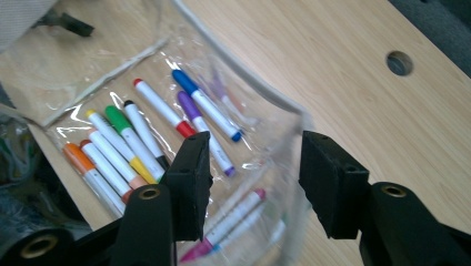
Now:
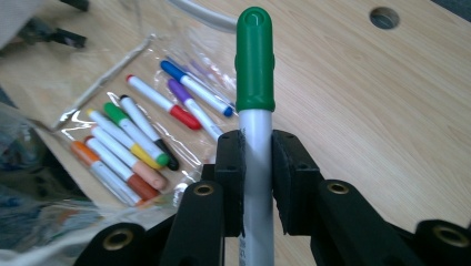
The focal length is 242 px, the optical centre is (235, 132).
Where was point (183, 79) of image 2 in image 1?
[195, 94]
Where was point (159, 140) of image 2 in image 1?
[161, 156]
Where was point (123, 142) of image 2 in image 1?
[123, 153]
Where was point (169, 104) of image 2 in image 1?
[176, 119]
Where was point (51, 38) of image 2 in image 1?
[55, 23]
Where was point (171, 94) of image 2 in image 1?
[180, 109]
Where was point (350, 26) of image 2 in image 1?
[366, 65]
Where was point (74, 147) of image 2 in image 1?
[68, 151]
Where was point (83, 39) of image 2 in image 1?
[91, 29]
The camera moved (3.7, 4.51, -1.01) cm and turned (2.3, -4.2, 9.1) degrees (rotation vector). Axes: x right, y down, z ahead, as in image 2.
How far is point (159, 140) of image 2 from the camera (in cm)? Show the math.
Same point in image 1: (161, 156)
Lens distortion: small
With the camera's turn undone = (161, 156) rotated by (-2.3, 4.2, -9.1) degrees = (185, 175)
Disparity in y = 175 - 140 = 35 px
Pixels from centre = 175 - 132 = 43 px
Depth = (focal length * move down - pixels from centre * move ahead) / disparity = (242 * 4.51 - 43 * (-1.01)) / 35 = (1091.42 - (-43.43)) / 35 = 1134.85 / 35 = 32.4 cm
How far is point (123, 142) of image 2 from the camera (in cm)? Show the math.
Same point in image 1: (123, 153)
Lens distortion: small
With the camera's turn undone = (123, 153) rotated by (-2.3, 4.2, -9.1) degrees = (149, 178)
Disparity in y = 178 - 142 = 36 px
Pixels from centre = 178 - 132 = 46 px
Depth = (focal length * move down - pixels from centre * move ahead) / disparity = (242 * 4.51 - 46 * (-1.01)) / 36 = (1091.42 - (-46.46)) / 36 = 1137.88 / 36 = 31.6 cm
